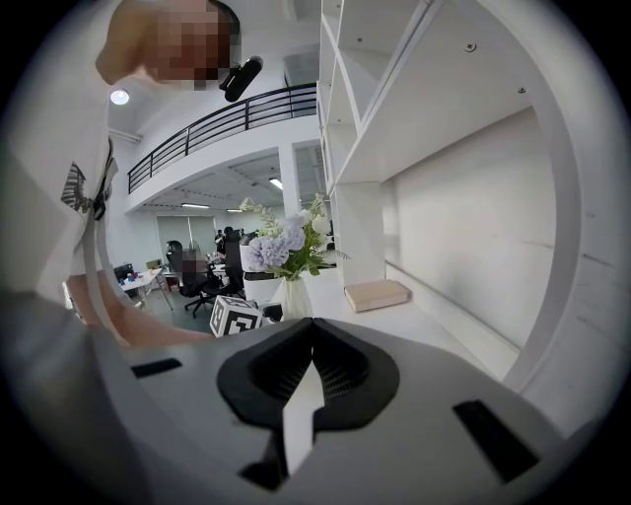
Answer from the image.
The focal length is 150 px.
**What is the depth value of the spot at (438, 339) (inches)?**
I'd say 11.8 inches.

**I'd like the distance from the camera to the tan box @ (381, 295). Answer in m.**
Its depth is about 0.524 metres.

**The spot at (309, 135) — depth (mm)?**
Somewhere near 1854 millimetres.

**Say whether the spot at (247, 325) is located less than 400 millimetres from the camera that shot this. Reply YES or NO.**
YES

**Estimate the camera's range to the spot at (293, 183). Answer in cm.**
Roughly 200.6 centimetres.

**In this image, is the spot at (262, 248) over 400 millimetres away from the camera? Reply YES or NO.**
NO

